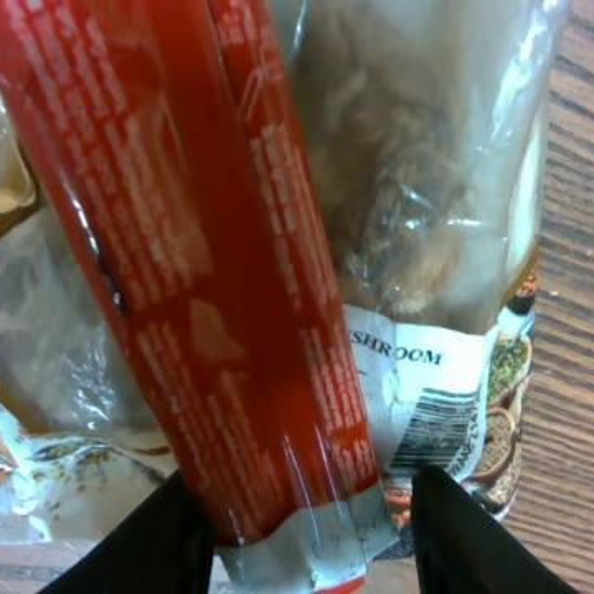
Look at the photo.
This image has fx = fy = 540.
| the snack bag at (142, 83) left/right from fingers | left by 1.7 cm |
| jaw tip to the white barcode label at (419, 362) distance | 3.2 cm |
